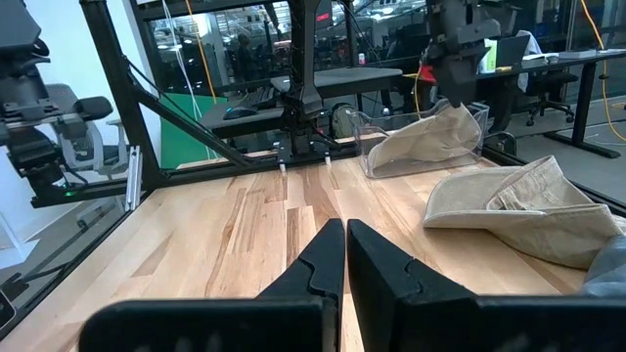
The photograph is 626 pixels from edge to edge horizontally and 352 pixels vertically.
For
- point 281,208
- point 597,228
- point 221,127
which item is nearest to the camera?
point 597,228

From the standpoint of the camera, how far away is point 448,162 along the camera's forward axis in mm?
621

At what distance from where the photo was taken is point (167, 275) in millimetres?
424

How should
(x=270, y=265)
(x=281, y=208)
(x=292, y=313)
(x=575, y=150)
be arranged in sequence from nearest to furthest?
(x=292, y=313) → (x=270, y=265) → (x=281, y=208) → (x=575, y=150)

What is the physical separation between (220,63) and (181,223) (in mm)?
3357

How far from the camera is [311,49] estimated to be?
66.9cm

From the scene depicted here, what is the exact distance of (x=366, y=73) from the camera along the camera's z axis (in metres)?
1.305

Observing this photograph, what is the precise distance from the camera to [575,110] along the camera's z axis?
3.186m

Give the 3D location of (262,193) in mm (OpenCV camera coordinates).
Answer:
(-111, 32, 643)

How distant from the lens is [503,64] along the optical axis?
8.486ft

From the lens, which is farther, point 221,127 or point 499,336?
point 221,127

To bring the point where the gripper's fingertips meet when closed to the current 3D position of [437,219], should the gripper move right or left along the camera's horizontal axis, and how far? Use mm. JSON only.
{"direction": "right", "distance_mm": 144}

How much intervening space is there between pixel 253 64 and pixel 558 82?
3.429 metres

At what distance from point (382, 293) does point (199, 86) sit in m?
3.909

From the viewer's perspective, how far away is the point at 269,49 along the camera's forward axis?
3514mm

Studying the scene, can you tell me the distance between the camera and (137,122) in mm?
694

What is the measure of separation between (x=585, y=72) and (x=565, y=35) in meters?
0.760

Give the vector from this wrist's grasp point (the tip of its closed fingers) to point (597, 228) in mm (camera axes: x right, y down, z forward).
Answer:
(258, 31, 192)

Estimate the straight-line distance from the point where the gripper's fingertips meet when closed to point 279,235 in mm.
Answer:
384

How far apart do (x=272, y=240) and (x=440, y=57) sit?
0.370 metres

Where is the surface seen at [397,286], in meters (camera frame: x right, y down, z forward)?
(0.016, 0.022, 0.063)

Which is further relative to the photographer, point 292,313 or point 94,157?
point 94,157

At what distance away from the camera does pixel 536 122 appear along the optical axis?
368.0 cm

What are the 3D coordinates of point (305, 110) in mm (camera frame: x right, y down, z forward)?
(-27, -149, 712)

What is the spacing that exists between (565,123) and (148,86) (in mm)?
4297

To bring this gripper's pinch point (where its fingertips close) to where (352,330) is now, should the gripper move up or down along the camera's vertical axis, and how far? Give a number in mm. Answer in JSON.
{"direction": "down", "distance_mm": 125}

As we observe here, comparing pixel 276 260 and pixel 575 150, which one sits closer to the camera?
pixel 276 260
